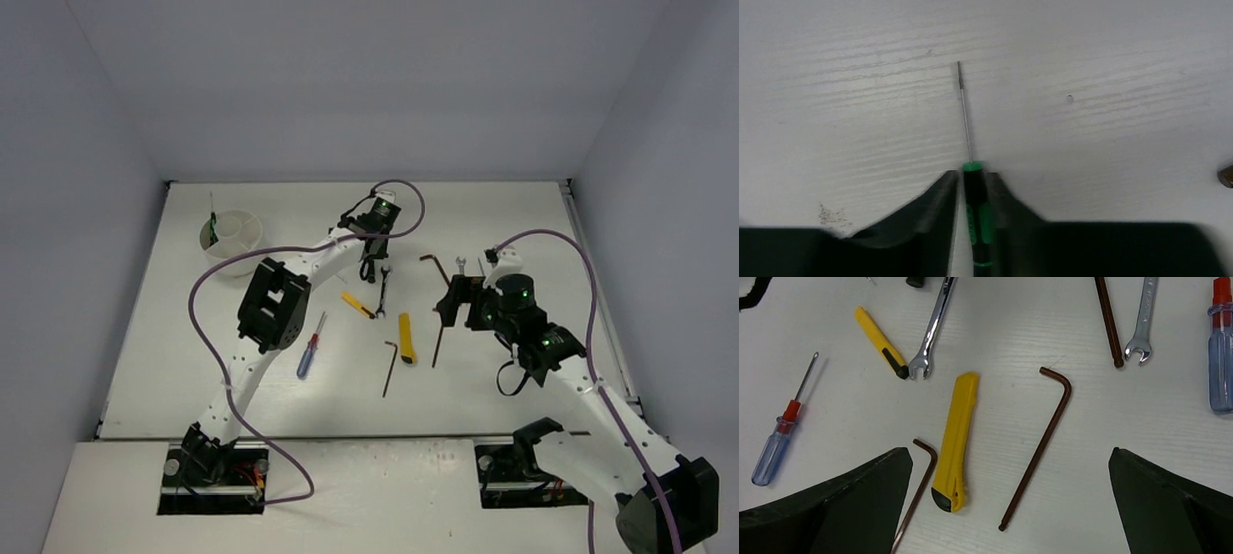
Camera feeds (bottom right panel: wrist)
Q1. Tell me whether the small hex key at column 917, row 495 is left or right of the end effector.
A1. Left.

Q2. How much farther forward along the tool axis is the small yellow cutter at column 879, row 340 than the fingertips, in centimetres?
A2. ~19.5 centimetres.

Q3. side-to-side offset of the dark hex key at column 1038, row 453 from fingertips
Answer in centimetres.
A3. Right by 2.5 centimetres.

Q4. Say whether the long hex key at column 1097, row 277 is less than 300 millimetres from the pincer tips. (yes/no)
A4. Yes.

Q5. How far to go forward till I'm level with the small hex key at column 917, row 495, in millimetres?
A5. ~63 millimetres.

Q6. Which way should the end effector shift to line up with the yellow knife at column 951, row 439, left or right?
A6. Left.

